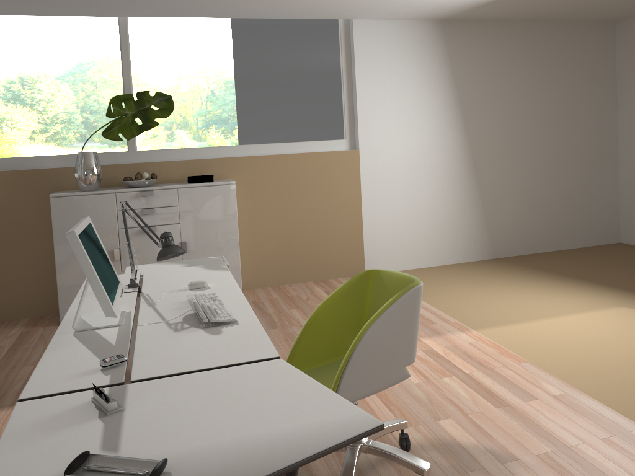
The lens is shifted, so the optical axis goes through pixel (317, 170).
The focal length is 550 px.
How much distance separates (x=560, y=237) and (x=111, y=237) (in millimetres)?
4888

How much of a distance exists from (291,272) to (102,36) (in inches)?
113

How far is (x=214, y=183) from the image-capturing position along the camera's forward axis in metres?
4.83

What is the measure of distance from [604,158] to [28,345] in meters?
6.23

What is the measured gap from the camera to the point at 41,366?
1871 mm

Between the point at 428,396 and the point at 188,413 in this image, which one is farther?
the point at 428,396

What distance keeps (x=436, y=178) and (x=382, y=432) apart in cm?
378

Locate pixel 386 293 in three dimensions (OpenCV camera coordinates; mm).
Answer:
(309, 549, 2436)

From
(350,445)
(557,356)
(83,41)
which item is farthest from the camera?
(83,41)

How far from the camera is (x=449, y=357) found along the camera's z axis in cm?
345

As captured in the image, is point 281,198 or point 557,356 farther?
point 281,198

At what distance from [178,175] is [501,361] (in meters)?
3.21

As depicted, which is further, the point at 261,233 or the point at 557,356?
the point at 261,233

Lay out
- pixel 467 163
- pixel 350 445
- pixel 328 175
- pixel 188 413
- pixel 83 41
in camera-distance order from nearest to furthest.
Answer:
pixel 188 413, pixel 350 445, pixel 83 41, pixel 328 175, pixel 467 163

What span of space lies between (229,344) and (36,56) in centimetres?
394

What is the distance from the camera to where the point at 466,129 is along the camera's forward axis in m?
5.94

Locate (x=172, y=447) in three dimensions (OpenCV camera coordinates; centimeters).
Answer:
(-35, 67, 132)

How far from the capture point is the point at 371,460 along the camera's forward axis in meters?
2.40

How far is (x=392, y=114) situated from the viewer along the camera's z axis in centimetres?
569

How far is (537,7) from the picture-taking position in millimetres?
5432

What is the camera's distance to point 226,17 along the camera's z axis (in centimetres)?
514

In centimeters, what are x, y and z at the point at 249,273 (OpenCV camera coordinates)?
(-66, 100, 534)

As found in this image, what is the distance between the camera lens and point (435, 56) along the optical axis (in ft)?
19.0
